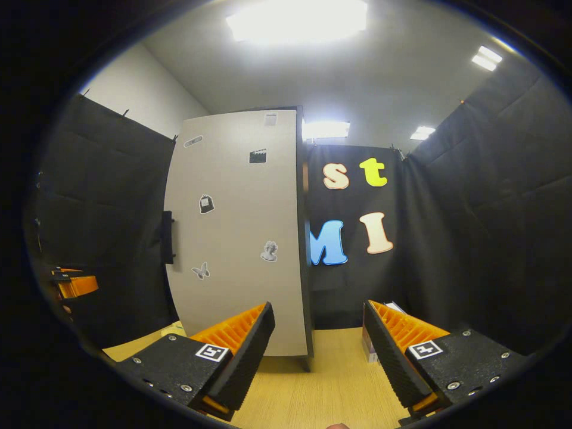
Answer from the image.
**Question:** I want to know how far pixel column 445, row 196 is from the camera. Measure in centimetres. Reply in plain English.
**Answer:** The distance from the camera to pixel column 445, row 196 is 73.7 cm.

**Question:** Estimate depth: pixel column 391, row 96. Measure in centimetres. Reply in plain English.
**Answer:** The camera sees pixel column 391, row 96 at a depth of 165.5 cm.

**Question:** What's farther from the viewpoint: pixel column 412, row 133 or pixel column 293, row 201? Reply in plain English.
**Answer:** Of pixel column 412, row 133 and pixel column 293, row 201, the one sitting further away is pixel column 412, row 133.

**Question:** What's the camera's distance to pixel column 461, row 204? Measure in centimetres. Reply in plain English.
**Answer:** Pixel column 461, row 204 appears at a camera distance of 61.2 cm.

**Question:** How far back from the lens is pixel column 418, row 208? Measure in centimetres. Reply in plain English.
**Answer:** Relative to the camera, pixel column 418, row 208 sits at a depth of 94.6 cm.

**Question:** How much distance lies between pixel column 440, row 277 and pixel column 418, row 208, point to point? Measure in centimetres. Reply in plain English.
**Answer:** Straight-line distance, pixel column 440, row 277 to pixel column 418, row 208: 49.2 cm.

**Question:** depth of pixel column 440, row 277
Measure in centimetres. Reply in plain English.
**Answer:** In this image, the depth of pixel column 440, row 277 is roughly 67.0 cm.

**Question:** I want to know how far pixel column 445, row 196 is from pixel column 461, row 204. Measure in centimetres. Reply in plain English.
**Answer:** The actual distance between pixel column 445, row 196 and pixel column 461, row 204 is close to 13.7 cm.

